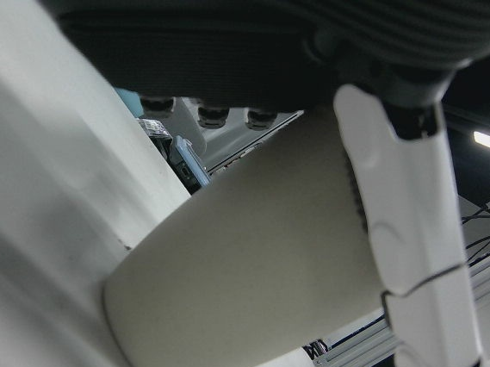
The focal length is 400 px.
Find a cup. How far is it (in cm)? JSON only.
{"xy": [246, 284], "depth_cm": 11.4}
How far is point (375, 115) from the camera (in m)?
0.075
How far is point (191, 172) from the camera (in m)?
0.678
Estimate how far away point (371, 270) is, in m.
0.108
